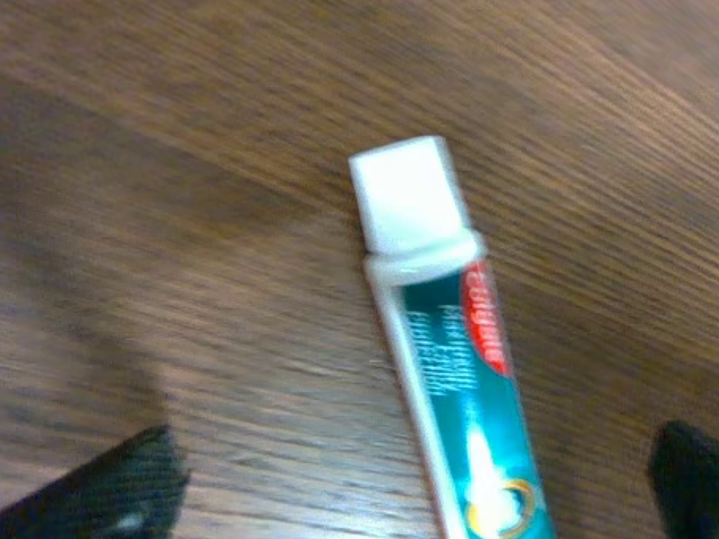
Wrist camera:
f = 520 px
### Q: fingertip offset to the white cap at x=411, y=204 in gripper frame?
0.0 in left, 1.7 in up, 0.7 in forward.

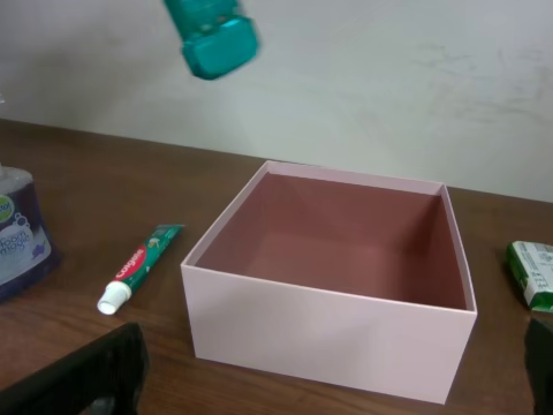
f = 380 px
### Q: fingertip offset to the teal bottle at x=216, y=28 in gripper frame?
3.5 in left, 3.0 in up, 10.1 in forward.

